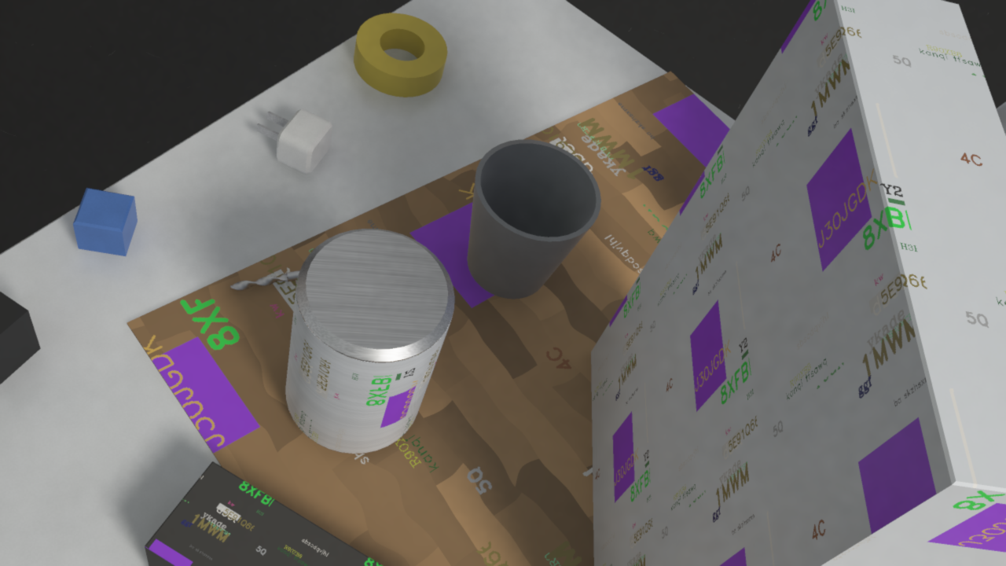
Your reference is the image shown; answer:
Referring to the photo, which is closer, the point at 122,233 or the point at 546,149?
the point at 122,233

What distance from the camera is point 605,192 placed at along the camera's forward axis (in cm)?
65.9

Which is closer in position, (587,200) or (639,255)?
(587,200)

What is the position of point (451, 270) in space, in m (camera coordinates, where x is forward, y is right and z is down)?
(0.592, -0.032, -0.008)

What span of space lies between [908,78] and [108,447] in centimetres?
40.5

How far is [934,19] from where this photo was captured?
1.149 feet

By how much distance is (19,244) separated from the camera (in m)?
0.534

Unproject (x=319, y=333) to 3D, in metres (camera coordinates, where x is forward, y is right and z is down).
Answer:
(0.423, -0.082, 0.023)

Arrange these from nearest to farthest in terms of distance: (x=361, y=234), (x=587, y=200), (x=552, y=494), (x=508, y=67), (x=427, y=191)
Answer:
1. (x=361, y=234)
2. (x=552, y=494)
3. (x=587, y=200)
4. (x=427, y=191)
5. (x=508, y=67)

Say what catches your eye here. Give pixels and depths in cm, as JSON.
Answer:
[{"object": "cup", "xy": [530, 204], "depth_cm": 59.6}]

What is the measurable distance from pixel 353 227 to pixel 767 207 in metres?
0.298

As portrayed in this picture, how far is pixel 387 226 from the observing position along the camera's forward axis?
59.9 centimetres

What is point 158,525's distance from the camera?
0.467m

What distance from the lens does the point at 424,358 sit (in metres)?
0.441

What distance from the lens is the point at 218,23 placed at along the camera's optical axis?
5.286ft

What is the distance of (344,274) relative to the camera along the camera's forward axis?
1.444 ft

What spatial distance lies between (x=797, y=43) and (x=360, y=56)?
14.35 inches

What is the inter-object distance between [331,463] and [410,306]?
0.385 feet
